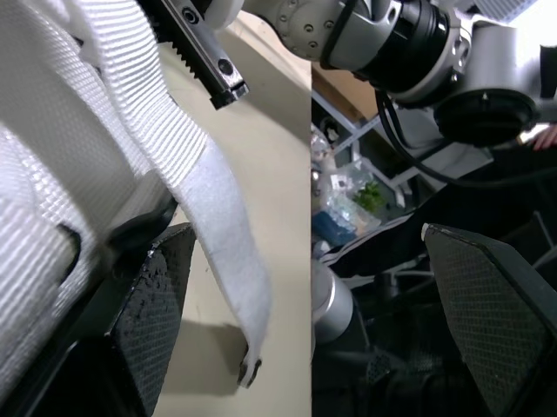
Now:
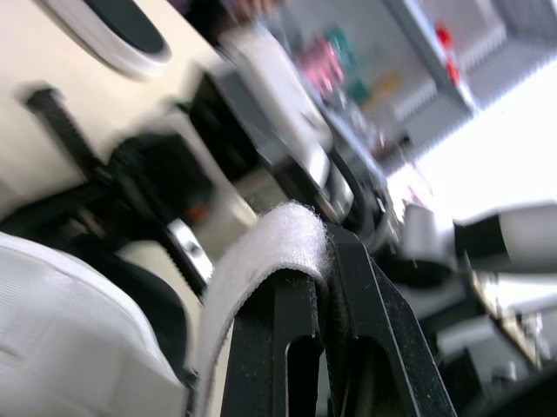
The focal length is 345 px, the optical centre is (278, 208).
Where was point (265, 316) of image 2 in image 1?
on the gripper
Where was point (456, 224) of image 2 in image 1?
[545, 48]
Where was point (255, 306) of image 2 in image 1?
on the gripper
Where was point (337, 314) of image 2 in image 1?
on the gripper
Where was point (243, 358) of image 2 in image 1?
on the gripper
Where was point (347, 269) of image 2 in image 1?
on the gripper
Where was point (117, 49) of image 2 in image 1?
out of view
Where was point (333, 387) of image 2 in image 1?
on the gripper
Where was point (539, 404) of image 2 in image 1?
on the gripper
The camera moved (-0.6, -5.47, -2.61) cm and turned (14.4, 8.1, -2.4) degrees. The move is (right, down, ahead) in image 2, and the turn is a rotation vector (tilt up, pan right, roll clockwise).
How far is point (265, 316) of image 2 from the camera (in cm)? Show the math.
Match in image 1: it moves with the camera, so can't triangulate
Estimated depth ≈ 6.1 cm
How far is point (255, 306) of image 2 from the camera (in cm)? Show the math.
Match in image 1: it moves with the camera, so can't triangulate
Estimated depth ≈ 6.3 cm
